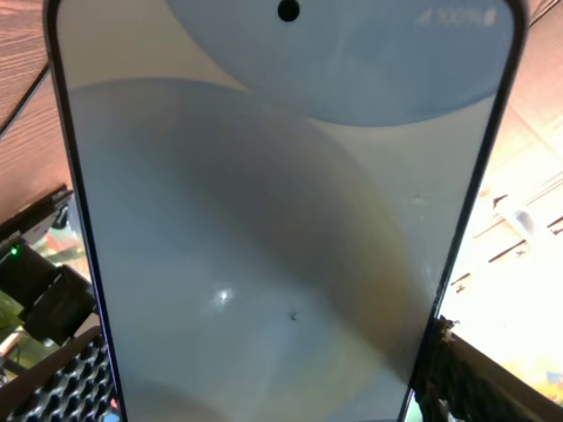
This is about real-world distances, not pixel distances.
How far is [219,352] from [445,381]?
4.7 cm

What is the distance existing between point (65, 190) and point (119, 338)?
58.7 cm

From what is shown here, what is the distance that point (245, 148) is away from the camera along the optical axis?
67mm

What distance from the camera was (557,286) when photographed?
1000mm

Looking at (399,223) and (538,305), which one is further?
(538,305)

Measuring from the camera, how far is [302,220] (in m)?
0.07

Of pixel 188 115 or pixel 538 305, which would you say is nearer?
pixel 188 115

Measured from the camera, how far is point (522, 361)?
1.14 metres

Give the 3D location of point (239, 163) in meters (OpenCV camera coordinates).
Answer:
(-0.007, -0.008, 0.068)

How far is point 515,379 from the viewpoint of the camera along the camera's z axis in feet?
0.22

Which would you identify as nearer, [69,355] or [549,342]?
[69,355]

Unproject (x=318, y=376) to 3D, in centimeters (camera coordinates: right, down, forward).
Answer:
(0.8, 3.8, 8.8)

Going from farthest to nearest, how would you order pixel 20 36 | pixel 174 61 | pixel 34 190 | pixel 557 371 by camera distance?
pixel 557 371
pixel 34 190
pixel 20 36
pixel 174 61

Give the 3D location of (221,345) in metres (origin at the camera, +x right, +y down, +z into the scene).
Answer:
(-0.013, 0.030, 0.083)

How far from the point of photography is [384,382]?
0.09m

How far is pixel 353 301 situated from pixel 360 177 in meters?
0.03

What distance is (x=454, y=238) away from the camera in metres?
0.07

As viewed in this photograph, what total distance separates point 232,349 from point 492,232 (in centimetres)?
101.6

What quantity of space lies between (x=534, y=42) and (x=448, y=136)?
0.88 metres

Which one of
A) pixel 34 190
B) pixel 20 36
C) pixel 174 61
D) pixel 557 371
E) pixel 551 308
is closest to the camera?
pixel 174 61

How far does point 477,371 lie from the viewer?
70 millimetres

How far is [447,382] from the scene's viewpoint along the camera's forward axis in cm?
7.7
